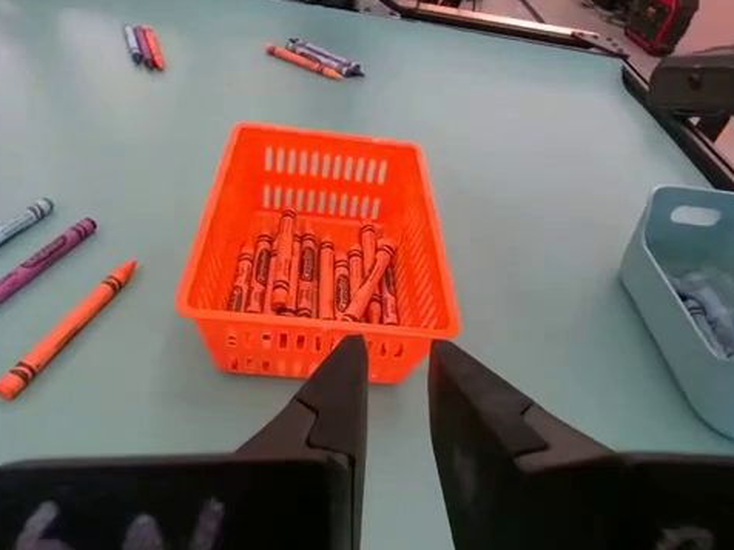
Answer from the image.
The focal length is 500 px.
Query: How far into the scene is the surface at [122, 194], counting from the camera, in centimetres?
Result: 31.5 cm
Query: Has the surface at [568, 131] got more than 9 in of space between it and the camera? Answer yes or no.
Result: Yes
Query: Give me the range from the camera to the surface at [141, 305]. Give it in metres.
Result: 0.256 m
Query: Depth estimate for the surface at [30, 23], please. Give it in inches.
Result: 18.4 in
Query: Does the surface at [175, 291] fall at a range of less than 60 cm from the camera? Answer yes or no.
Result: Yes
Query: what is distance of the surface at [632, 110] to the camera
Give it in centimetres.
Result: 54.6 cm
